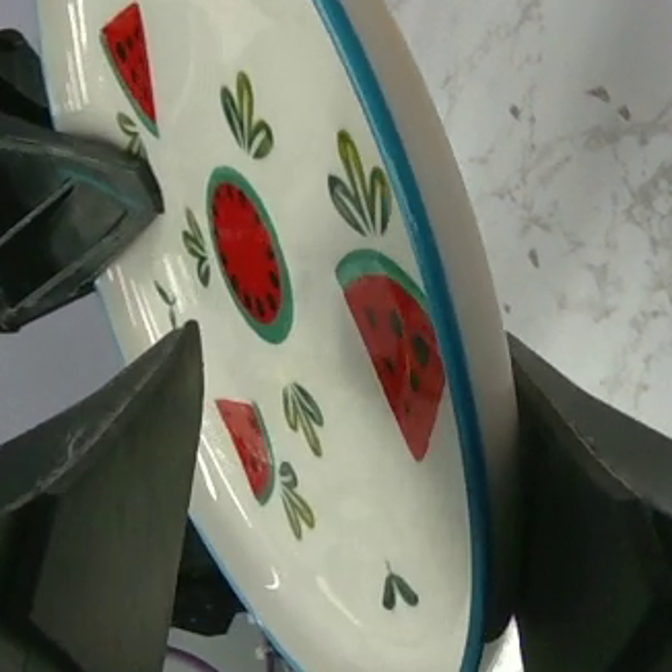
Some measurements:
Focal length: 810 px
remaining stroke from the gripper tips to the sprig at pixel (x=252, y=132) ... 4 centimetres
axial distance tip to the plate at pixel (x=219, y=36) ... 6 centimetres
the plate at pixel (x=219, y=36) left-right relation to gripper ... Left
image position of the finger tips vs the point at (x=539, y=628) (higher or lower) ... Higher
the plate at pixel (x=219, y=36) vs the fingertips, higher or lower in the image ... Higher
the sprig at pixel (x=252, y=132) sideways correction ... 2 centimetres left
